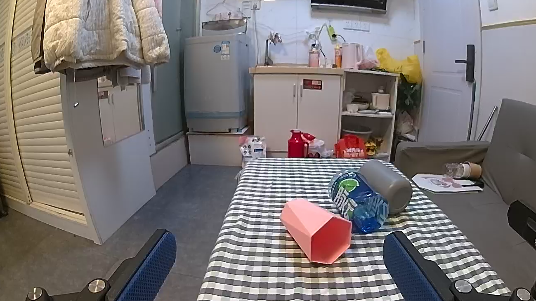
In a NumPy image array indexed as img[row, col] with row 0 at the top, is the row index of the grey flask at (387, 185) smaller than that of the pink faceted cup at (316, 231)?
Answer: yes
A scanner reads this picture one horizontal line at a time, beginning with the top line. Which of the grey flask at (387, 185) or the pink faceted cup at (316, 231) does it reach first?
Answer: the grey flask
